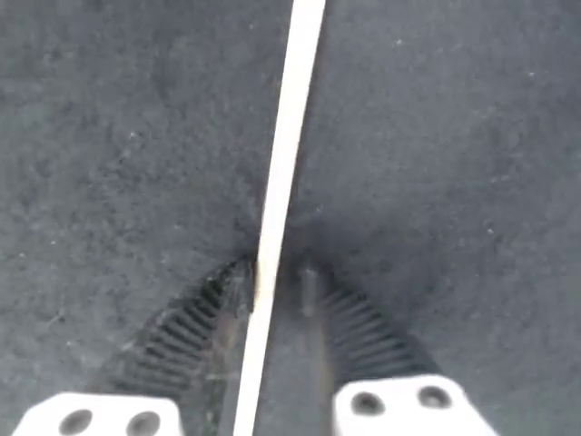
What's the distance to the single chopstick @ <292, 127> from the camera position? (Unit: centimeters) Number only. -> 10.7
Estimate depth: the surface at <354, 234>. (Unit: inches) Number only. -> 4.6
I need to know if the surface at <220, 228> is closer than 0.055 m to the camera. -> no
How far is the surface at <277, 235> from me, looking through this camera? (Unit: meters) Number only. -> 0.118
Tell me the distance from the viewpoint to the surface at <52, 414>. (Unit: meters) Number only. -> 0.073
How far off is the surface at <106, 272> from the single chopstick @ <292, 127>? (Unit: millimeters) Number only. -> 68
